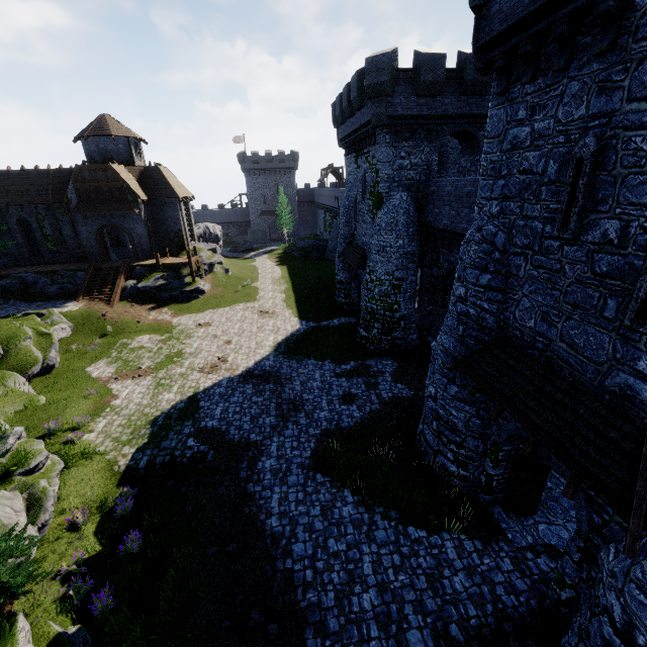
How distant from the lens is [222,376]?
64.8 ft

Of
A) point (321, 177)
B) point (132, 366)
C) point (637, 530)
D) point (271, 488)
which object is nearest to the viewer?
point (637, 530)

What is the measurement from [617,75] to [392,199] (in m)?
14.1

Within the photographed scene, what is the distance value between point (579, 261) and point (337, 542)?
10681 mm

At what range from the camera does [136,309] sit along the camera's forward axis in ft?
94.3

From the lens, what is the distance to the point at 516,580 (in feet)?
31.3

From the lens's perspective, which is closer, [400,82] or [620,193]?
[620,193]

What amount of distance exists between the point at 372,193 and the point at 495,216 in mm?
12896

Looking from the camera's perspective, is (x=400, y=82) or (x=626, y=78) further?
(x=400, y=82)

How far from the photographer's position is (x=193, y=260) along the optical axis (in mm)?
33062

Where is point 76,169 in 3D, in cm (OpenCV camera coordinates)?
(-2293, -1430, 3002)

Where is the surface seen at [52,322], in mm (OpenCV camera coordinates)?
(-20190, -38, 24062)

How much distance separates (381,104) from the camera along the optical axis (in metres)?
17.7

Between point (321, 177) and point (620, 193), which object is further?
point (321, 177)

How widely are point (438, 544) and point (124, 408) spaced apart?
1593 centimetres

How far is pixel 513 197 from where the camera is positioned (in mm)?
9086

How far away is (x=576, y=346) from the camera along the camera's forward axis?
7562mm

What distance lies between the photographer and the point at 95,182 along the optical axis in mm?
30719

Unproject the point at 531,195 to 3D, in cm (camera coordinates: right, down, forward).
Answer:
(542, -334, 845)

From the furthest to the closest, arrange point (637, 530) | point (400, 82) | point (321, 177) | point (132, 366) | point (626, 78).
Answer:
point (321, 177) > point (132, 366) > point (400, 82) > point (626, 78) > point (637, 530)

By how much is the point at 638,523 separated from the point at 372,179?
2019 centimetres

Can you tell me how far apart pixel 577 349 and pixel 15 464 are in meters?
17.9

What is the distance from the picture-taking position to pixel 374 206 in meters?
21.2
